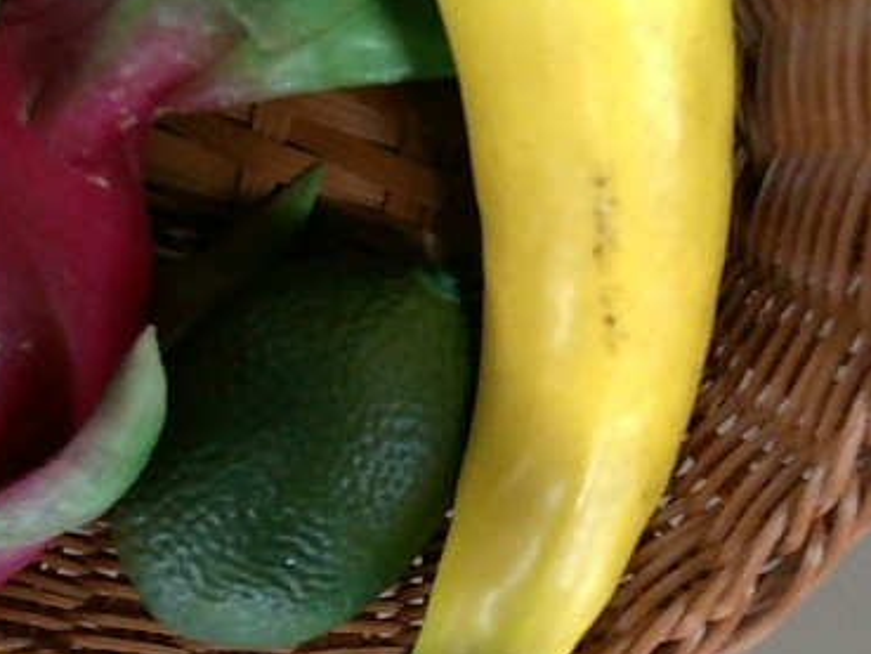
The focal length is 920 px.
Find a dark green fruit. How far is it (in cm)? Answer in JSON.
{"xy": [308, 456], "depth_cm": 16.0}
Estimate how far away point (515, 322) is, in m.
0.15
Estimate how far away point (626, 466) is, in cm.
15.7
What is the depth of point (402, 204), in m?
0.20
